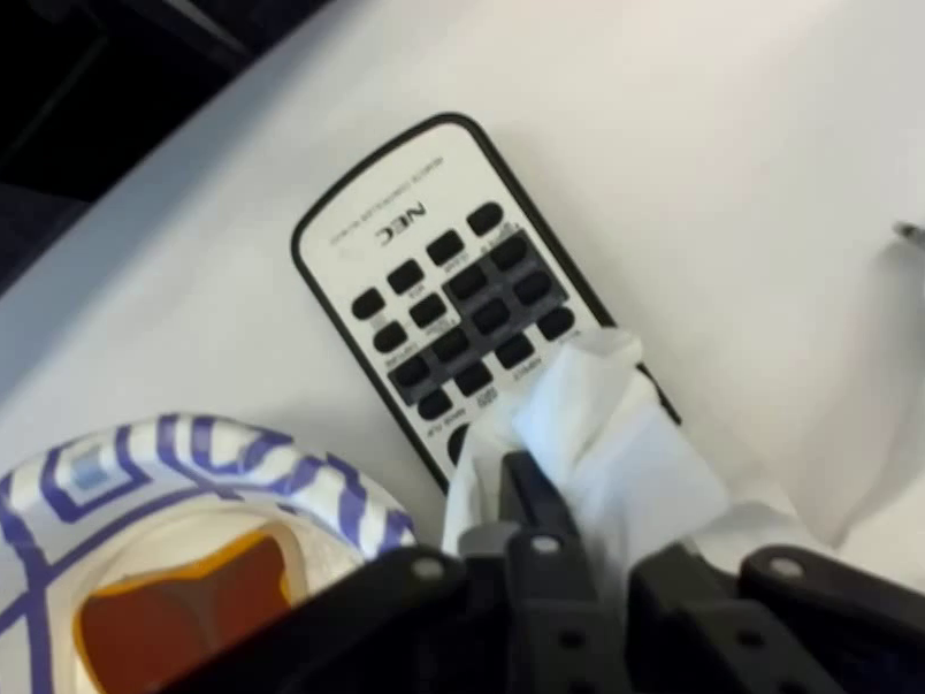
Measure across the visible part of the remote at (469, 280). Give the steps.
Real size ~ 5.2 cm
Opposite edges: (355, 359), (548, 226)
Size in pixels = sqrt((548 - 355)**2 + (359 - 226)**2) = 234 px
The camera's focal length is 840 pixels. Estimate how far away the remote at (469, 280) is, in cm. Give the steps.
Distance from the camera = focal length * real size / size in pixels = 840 * 5.2 / 234 = 18.7 cm
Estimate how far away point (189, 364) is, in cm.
21.8
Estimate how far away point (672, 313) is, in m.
0.189
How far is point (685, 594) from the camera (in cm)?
11.2
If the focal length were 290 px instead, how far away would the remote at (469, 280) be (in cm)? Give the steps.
Distance from the camera = focal length * real size / size in pixels = 290 * 5.2 / 234 = 6.4 cm
